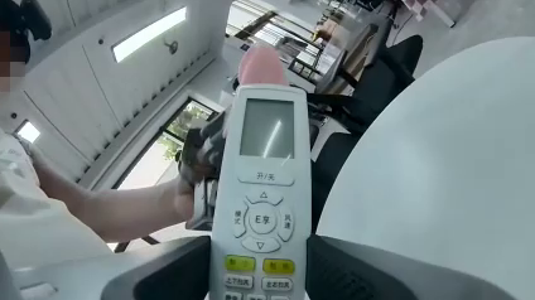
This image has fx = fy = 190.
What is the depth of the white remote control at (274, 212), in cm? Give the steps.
Physical size ≈ 4.8 cm
Edge pixels: (215, 207), (310, 216)
Size in the image = √((310 - 215)² + (216 - 207)²) = 95 px
Depth = focal length · physical size / size in the image = 190 · 4.8 / 95 = 9.6 cm
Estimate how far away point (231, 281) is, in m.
0.08
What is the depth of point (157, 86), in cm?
309.0
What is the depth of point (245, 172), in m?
0.10
